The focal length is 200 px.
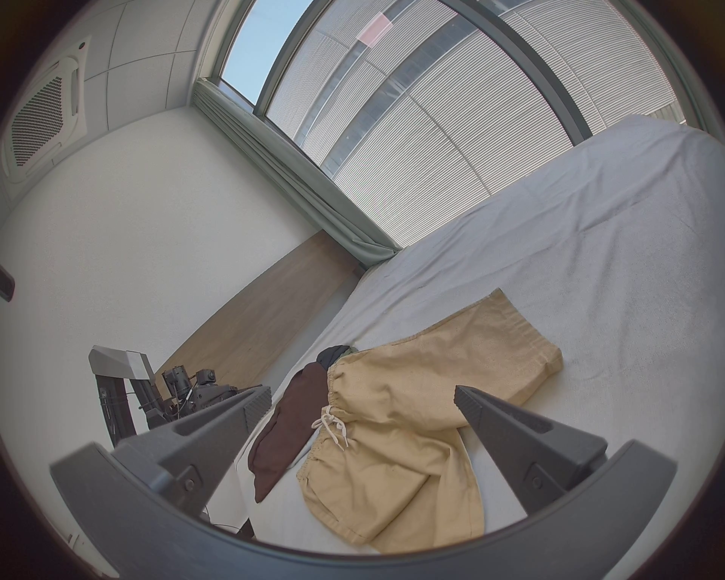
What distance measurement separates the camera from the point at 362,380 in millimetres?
421

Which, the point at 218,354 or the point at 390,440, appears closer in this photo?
the point at 390,440

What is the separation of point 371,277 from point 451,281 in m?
0.742

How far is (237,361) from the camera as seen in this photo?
2.700 feet

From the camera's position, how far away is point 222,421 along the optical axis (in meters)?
0.050

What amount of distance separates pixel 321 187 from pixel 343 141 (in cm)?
34.2

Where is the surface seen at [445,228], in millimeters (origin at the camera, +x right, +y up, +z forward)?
(438, 327, 952)

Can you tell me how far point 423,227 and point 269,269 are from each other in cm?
100.1

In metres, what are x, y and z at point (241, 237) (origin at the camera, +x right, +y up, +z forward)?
(-0.746, 0.333, 1.081)

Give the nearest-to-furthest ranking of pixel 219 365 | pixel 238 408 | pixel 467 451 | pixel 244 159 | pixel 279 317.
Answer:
pixel 238 408 → pixel 467 451 → pixel 219 365 → pixel 279 317 → pixel 244 159

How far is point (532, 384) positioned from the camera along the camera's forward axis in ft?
0.536

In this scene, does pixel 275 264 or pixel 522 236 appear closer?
pixel 522 236

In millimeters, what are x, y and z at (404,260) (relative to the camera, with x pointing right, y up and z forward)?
(231, 166, 1035)

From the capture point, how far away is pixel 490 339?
289 millimetres

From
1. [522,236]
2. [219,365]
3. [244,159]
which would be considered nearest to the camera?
[522,236]

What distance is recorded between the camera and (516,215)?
19.93 inches

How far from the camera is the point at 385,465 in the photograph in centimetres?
23.7

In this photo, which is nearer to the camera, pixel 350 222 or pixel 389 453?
pixel 389 453

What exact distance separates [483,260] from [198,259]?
1.308 metres

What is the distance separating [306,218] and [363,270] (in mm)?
594

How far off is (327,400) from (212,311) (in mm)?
797

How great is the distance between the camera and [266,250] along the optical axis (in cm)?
115.4

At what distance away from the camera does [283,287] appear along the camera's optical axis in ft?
3.661
